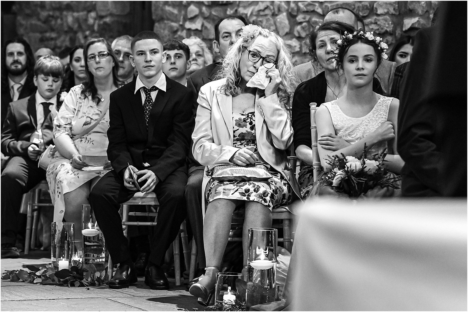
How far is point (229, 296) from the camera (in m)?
5.418
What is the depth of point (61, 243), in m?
7.496
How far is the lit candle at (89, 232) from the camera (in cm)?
752.7
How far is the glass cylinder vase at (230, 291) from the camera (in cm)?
543.4
